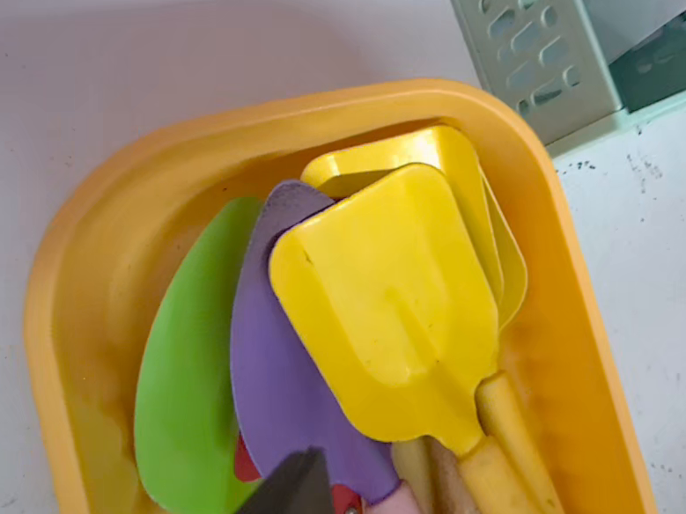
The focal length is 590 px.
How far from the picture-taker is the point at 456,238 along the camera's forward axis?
0.23m

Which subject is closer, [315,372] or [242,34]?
[315,372]

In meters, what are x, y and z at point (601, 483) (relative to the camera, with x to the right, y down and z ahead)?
(0.104, 0.086, 0.236)

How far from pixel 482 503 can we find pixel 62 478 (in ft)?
0.43

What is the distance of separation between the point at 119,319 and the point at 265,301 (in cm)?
5.3

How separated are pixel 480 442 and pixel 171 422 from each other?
0.10 m

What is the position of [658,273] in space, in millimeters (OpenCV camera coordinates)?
(169, 11, 295)

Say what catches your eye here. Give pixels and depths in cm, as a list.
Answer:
- yellow shovel [390, 303]: 23.3 cm
- purple shovel [283, 366]: 21.7 cm

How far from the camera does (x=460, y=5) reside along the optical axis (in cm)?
27.3

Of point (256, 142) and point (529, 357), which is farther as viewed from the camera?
point (529, 357)

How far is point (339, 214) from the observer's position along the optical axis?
222 millimetres

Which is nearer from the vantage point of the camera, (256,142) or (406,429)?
(256,142)

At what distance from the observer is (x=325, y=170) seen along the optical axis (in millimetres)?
230

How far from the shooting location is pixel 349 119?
21.2 cm

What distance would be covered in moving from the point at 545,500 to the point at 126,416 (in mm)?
153

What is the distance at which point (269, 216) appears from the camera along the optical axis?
8.39 inches

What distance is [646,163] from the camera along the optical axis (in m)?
0.30

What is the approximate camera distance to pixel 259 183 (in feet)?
0.81
